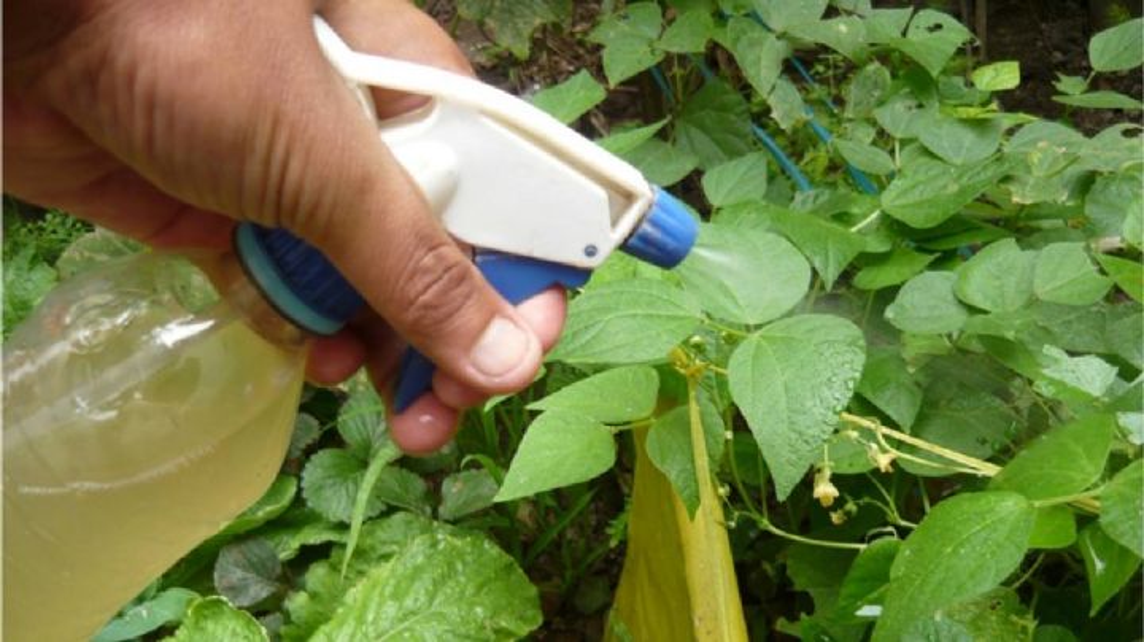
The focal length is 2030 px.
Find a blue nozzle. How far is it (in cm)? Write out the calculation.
Location: (663, 232)
Edges: (647, 261), (680, 204)
Span in pixels = √((680 − 647)² + (261 − 204)²) = 66 px
Actual span ≈ 2.1 cm
Distance from the camera = focal length × actual span / span in pixels = 2030 × 2.1 / 66 = 64.6 cm
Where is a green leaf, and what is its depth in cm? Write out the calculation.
Location: (796, 388)
Edges: (776, 493), (817, 315)
Span in pixels = √((817 − 776)² + (493 − 315)²) = 183 px
Actual span ≈ 6.5 cm
Distance from the camera = focal length × actual span / span in pixels = 2030 × 6.5 / 183 = 72.1 cm
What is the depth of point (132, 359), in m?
0.748
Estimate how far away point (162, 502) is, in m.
0.778
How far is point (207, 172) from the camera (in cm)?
64.8
